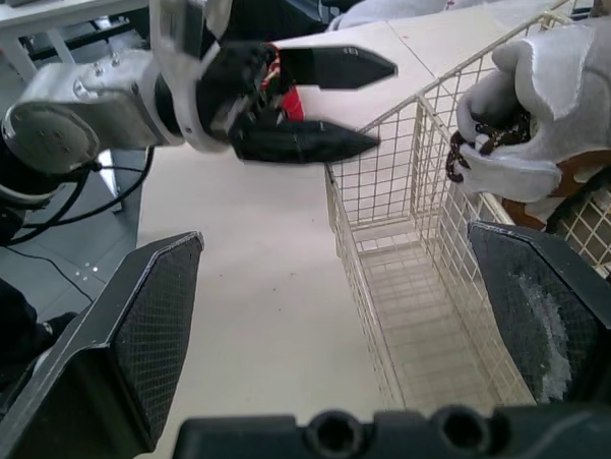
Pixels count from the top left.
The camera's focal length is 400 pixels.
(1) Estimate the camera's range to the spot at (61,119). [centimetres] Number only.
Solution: 26.1
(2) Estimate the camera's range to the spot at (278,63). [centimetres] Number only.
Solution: 25.7
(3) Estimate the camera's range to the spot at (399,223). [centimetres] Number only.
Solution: 36.9
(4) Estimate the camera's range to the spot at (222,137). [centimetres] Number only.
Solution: 23.6
